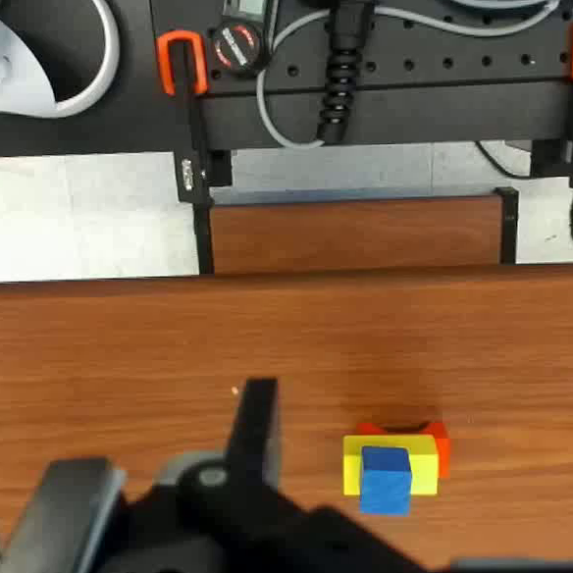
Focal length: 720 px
To fit around the blue toy, the fingers should spread 31 mm.
By my estimate, the blue toy is 449 mm from the camera.
